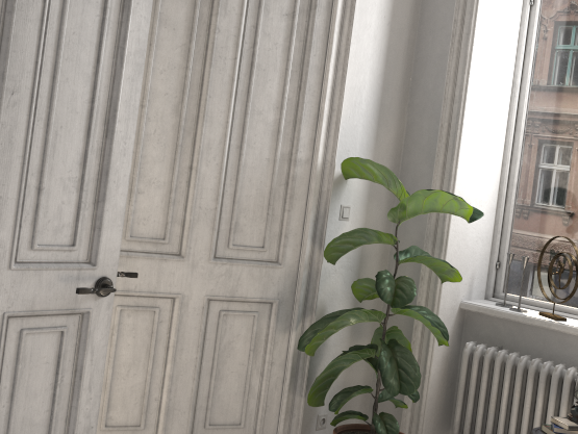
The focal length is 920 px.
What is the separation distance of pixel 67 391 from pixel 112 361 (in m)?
0.55

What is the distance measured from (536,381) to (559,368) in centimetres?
16

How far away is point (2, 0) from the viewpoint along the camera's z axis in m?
3.22

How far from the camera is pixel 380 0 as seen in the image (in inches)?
185

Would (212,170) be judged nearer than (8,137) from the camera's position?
No

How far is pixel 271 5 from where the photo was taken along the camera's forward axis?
4.34 meters

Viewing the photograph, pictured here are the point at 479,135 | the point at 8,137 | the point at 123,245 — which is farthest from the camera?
the point at 479,135

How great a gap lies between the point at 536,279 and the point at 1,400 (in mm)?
2867

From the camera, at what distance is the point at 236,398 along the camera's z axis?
14.7 feet

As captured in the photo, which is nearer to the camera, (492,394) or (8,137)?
(8,137)

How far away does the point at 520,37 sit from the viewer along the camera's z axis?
5062 mm

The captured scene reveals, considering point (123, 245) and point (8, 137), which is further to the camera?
point (123, 245)

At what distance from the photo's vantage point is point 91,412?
373 cm

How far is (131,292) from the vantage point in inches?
165

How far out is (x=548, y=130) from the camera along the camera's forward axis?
16.3ft

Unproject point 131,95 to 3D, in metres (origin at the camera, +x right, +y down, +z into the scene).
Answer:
(-0.62, -0.48, 3.66)

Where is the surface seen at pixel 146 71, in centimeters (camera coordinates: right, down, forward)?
(-64, -65, 413)

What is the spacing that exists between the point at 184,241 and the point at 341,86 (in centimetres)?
107

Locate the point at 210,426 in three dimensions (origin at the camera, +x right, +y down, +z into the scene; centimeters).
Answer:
(-36, 98, 443)

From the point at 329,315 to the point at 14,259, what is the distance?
1.65m

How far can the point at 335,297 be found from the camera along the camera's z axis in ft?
15.6

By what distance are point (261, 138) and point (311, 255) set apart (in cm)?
63

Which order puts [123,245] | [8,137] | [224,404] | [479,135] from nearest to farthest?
[8,137] < [123,245] < [224,404] < [479,135]
